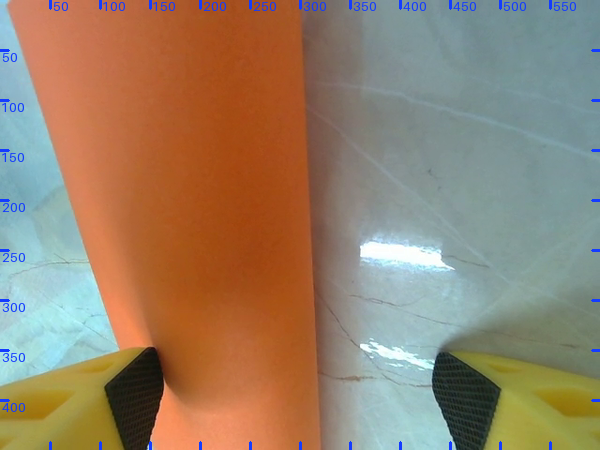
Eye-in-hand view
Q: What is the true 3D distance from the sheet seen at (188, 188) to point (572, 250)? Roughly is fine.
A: 0.07 meters
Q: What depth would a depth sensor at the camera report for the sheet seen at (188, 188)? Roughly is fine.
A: 0.07 meters
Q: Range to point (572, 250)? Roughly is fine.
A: 0.06 meters
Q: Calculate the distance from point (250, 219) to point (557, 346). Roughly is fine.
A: 0.07 meters
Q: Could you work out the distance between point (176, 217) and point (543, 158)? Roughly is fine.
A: 0.07 meters
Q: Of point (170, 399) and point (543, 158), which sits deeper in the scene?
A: point (170, 399)
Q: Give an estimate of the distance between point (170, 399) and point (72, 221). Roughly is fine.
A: 0.08 meters
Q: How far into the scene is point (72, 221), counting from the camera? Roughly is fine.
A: 0.14 meters
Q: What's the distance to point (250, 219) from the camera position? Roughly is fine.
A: 0.08 meters
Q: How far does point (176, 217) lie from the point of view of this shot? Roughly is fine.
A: 0.08 meters
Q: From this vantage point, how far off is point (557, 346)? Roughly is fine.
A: 0.07 meters
